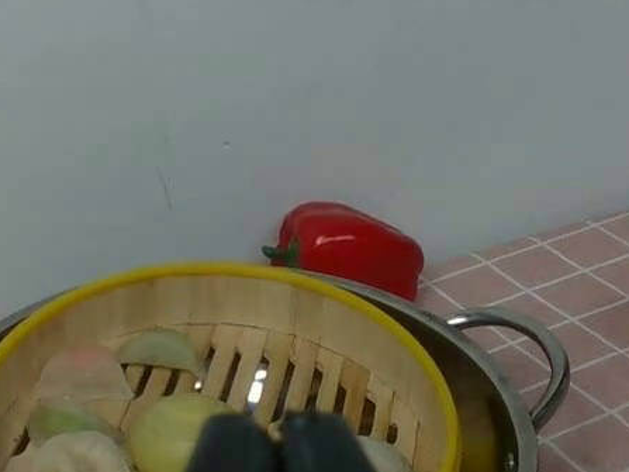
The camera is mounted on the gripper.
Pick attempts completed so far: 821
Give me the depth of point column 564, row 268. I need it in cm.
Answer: approx. 85.8 centimeters
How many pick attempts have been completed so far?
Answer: 821 pick attempts
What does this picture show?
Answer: A slatted steamer basket holding pale vegetable pieces sits in a metal pot, with a red bell pepper behind it on a pinkish tiled surface against a plain light wall.
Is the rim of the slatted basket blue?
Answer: No, the rim of the slatted basket is yellow.
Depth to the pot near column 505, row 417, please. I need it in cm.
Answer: approx. 58.6 centimeters
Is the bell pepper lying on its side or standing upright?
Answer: The bell pepper is lying on its side.
